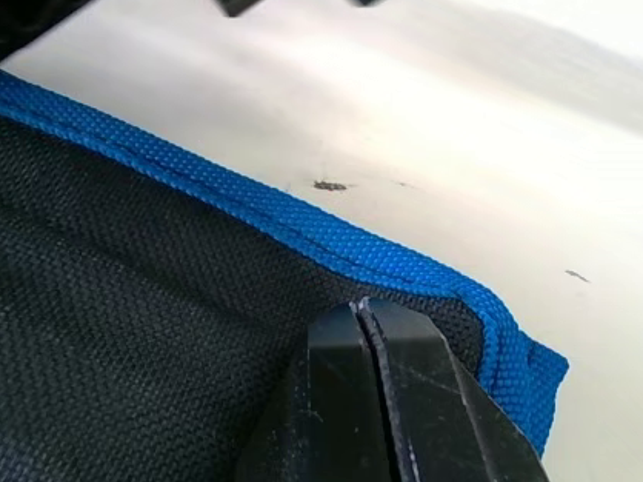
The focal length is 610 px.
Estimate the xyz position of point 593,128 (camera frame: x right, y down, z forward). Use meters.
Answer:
(0.080, -0.033, 0.181)

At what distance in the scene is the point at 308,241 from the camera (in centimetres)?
10.9

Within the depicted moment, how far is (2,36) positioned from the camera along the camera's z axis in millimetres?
104

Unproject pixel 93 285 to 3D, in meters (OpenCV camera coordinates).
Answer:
(-0.034, 0.007, 0.089)

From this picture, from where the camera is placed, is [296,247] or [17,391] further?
[296,247]

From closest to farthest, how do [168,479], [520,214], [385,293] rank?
1. [168,479]
2. [385,293]
3. [520,214]

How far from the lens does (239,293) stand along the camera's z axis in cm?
9.8

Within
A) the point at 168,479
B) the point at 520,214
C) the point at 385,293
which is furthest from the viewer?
the point at 520,214

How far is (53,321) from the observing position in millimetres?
83

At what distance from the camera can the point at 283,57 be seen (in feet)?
0.526

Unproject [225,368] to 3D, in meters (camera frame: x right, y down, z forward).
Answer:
(-0.014, 0.018, 0.086)

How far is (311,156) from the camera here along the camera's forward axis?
0.465 ft

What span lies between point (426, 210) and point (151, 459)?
88mm

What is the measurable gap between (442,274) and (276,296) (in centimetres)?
3.0

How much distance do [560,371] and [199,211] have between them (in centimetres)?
7.0

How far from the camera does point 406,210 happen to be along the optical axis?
139 mm

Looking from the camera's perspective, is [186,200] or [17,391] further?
[186,200]

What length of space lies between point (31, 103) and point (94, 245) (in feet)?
0.115

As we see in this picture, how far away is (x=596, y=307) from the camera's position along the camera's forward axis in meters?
0.133

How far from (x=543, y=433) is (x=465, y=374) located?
3.4cm

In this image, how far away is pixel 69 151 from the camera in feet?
0.351

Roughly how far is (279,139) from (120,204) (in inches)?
1.95

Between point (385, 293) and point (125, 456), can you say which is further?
point (385, 293)
